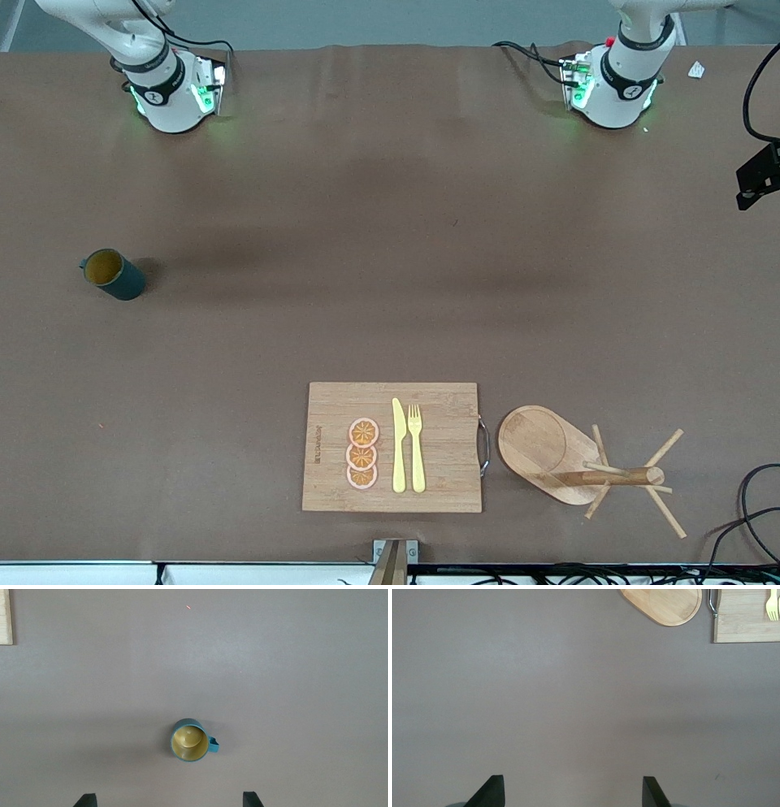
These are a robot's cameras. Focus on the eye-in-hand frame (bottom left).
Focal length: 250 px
Measured sideways from the fingers, the position of the cup @ (189, 741) is 21 mm to the right.
Projected onto the approach axis, the distance from the fingertips to the cup @ (189, 741) comes to 426 mm.
